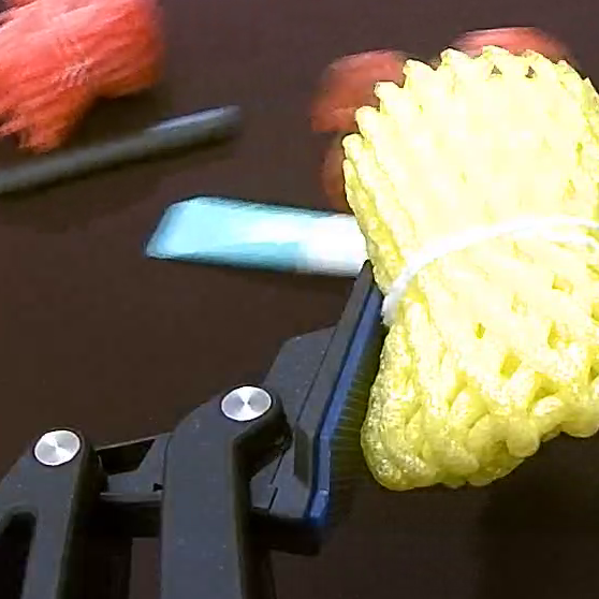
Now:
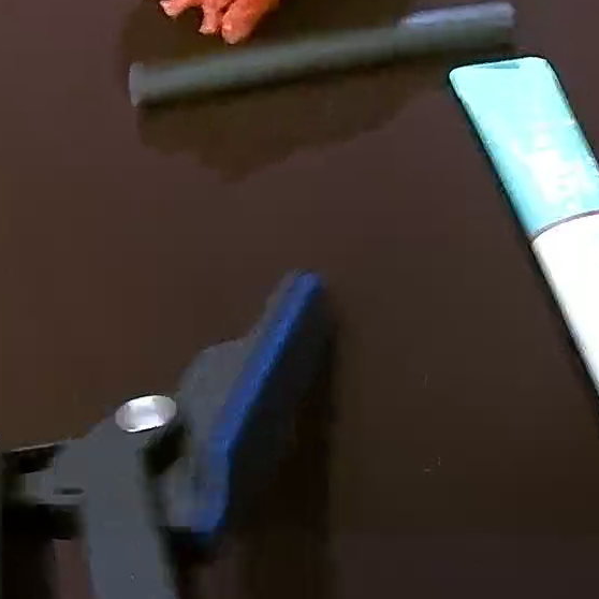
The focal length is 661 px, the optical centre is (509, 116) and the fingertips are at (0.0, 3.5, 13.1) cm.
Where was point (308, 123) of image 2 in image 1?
[97, 201]
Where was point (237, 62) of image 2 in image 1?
[51, 164]
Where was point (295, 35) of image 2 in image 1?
[87, 142]
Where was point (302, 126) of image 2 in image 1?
[93, 203]
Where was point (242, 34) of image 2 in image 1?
[53, 144]
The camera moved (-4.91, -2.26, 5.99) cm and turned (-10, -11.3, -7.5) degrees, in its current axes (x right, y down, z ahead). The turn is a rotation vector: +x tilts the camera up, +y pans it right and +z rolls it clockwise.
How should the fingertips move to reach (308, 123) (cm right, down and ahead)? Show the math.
In image 1: (97, 201)
Lens distortion: too large to triangulate
Depth ~ 14.4 cm
Right of the camera = (x - centre x) * depth / focal length = (308 - 509) * 14.4 / 661 = -4.4 cm
Down from the camera = (y - centre y) * depth / focal length = (123 - 116) * 14.4 / 661 = 0.2 cm
From the fingertips = (right, down, depth) - fingertips = (-4.4, 0.2, 14.4) - (0.0, 3.5, 13.1) = (-4.4, -3.3, 1.3) cm
Between the fingers? no
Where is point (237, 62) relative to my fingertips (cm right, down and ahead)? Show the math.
In image 1: (51, 164)
Lens distortion: large, but it has little effect on this depth
With the camera's turn undone = (51, 164) rotated by (10, 11.3, 7.5) degrees = (224, 3)
Disparity in y = 3 - 62 = -59 px
Pixels from centre = 3 - 116 = -113 px
Depth = (focal length * move down - pixels from centre * move ahead) / disparity = (661 * (-2.26) - (-113) * 5.99) / (-59) = (-1493.86 - (-676.87)) / (-59) = -816.99 / (-59) = 13.8 cm
Right of the camera ~ -6.0 cm
Down from the camera ~ -1.2 cm
From the fingertips = (right, down, depth) - fingertips = (-6.0, -1.2, 13.8) - (0.0, 3.5, 13.1) = (-6.0, -4.7, 0.7) cm
Between the fingers? no
